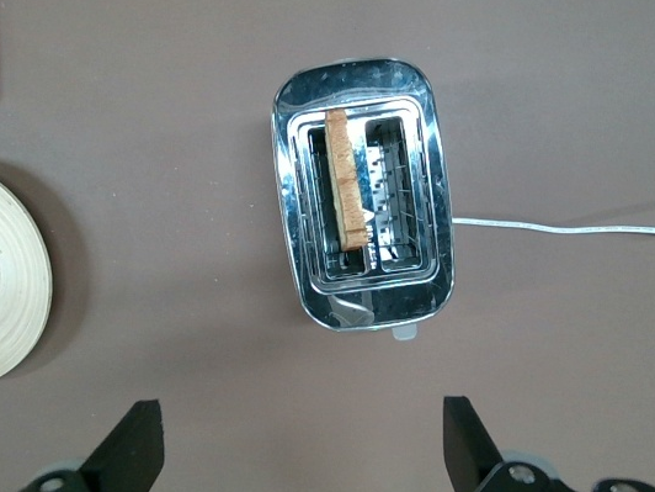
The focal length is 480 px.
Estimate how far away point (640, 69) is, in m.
0.586
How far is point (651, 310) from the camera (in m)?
0.620
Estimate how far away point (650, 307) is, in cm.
61.9
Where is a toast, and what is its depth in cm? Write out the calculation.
Pixel: (350, 180)
Edge pixels: (333, 110), (356, 250)
Size in the image = sqrt((356 - 333)^2 + (250 - 110)^2) = 142 px
Actual size: about 12.0 cm
Depth = focal length * actual size / size in the image = 480 * 12.0 / 142 = 40.6 cm
